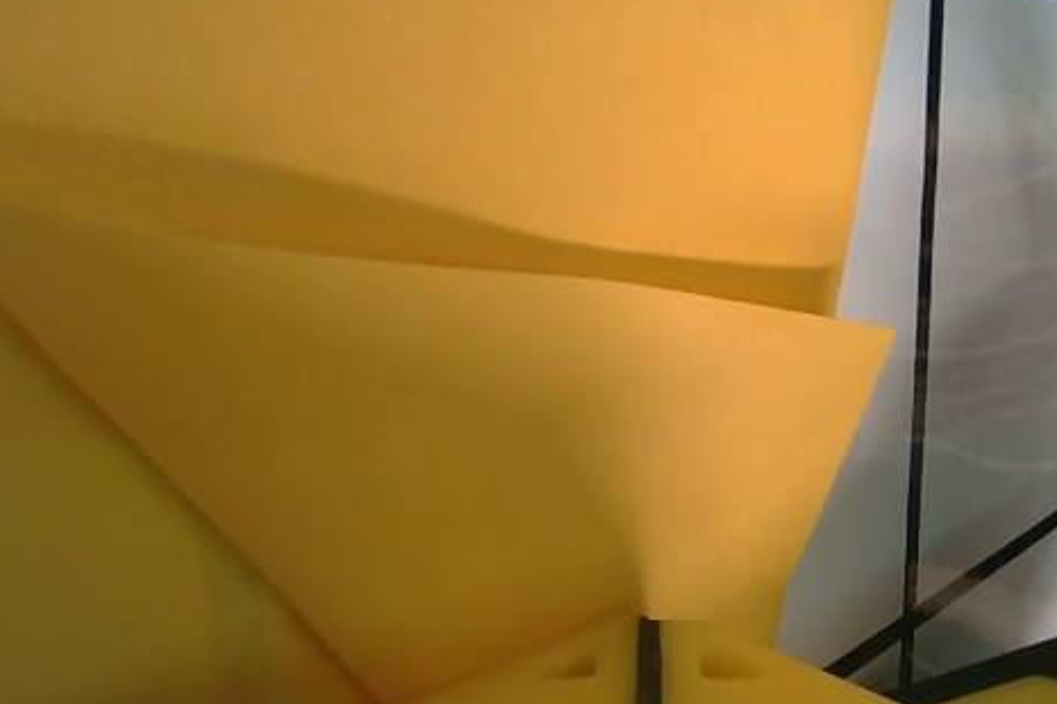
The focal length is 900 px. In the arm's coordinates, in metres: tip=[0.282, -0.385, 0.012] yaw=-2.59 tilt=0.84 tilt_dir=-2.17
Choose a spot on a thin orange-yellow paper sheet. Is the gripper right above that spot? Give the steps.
Thin orange-yellow paper sheet: at (392, 141)
Going straight down, the gripper lands at: (622, 647)
Offset right in the image ~ -0.025 m
Offset up in the image ~ 0.053 m
Image right, in the arm's axes = (cos(yaw), sin(yaw)) = (cos(-2.59), sin(-2.59)) = (-0.852, -0.524)
Image up, in the arm's axes = (-sin(yaw), cos(yaw)) = (0.524, -0.852)
Move = offset right * image right + offset up * image up = -0.025 * (-0.852, -0.524) + 0.053 * (0.524, -0.852) = (0.049, -0.032) m
Target = tip + move = (0.282, -0.385) + (0.049, -0.032) = (0.331, -0.417) m
Distance to move = sqrt(0.049**2 + (-0.032)**2) = 0.059 m
Lined up (within 0.02 m)? 0.059 >= 0.02, so no
